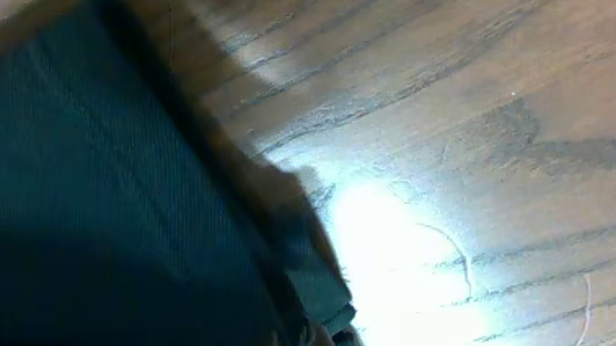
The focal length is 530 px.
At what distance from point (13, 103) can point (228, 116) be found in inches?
2.23

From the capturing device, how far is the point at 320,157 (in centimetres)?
15.0

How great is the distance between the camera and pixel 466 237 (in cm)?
16.4

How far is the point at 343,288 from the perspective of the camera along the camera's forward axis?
168 millimetres

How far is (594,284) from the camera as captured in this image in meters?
0.175

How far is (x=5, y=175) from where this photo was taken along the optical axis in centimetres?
14.4

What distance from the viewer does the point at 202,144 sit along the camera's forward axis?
0.146m

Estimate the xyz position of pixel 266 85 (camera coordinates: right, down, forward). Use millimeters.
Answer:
(-11, -23, 140)

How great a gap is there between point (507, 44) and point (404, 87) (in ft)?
0.093

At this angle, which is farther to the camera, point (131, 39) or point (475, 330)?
point (475, 330)

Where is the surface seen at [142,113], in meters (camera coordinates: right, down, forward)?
(-0.044, -0.016, 0.138)

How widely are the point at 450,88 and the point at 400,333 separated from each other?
84mm

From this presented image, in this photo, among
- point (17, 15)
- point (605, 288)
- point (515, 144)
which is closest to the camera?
point (17, 15)

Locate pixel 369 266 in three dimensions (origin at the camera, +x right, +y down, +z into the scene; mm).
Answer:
(19, 29, 166)

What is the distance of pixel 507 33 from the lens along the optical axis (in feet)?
0.453

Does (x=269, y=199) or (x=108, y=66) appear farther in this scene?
(x=269, y=199)

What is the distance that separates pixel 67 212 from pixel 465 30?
0.120 metres

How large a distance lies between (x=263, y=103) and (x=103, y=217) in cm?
5.7

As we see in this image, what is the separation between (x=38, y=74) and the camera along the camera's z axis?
13.3 cm

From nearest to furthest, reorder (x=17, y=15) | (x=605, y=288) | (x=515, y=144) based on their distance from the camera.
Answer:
(x=17, y=15), (x=515, y=144), (x=605, y=288)

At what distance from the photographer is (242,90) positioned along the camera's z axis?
140mm

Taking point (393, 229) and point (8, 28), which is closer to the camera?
point (8, 28)

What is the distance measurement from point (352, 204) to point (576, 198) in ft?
0.220
